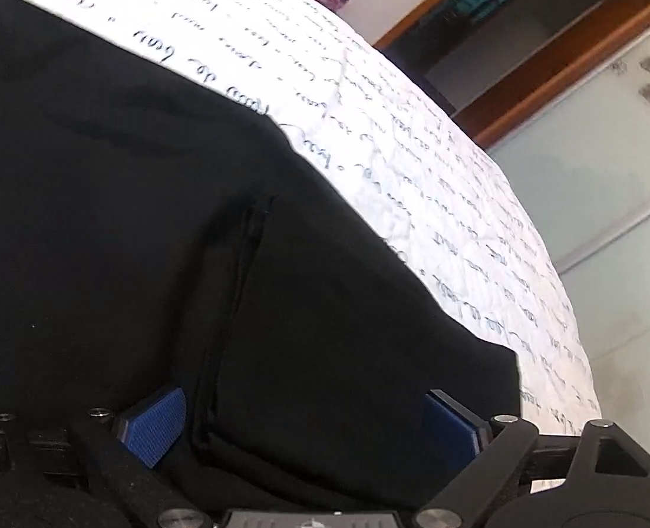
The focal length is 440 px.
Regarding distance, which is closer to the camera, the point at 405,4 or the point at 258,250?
the point at 258,250

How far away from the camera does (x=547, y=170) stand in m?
1.313

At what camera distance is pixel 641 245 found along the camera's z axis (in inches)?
34.45

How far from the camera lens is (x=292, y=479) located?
0.519 feet

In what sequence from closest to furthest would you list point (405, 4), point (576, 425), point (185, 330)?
point (185, 330) < point (576, 425) < point (405, 4)

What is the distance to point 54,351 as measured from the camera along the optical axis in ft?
0.394

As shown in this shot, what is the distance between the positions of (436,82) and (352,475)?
4338mm

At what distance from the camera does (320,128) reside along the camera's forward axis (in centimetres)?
35.2

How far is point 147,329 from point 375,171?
0.887ft

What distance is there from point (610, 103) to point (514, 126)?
438 millimetres

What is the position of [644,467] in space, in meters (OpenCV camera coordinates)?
(0.072, 0.044, 0.071)

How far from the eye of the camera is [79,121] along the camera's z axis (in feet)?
0.558

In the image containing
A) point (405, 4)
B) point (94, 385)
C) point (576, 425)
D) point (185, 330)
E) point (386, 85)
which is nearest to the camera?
point (94, 385)

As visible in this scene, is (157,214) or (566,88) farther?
(566,88)

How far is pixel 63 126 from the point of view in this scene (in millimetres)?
162

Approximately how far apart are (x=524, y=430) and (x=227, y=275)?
0.145m

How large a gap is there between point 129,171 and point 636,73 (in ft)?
5.498

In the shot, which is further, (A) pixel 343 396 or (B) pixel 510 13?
(B) pixel 510 13

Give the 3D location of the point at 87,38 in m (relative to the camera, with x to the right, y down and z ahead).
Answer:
(-0.132, -0.130, 0.198)

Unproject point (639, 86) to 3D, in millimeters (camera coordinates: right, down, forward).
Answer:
(1072, -623, 1125)

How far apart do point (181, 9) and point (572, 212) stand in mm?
1177

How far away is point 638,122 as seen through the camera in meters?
1.068

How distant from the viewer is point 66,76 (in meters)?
0.176
